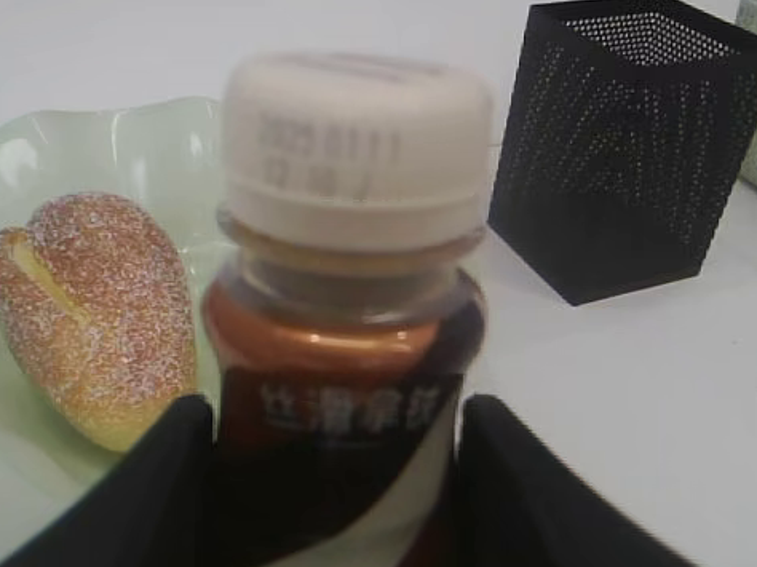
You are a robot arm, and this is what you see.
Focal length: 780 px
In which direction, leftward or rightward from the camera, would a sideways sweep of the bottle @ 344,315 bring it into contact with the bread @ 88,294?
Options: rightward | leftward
leftward
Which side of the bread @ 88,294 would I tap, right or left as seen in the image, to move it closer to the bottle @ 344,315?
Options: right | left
left
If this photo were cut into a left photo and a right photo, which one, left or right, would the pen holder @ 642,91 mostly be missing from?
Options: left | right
left
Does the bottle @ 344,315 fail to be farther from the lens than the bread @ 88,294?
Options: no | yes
yes
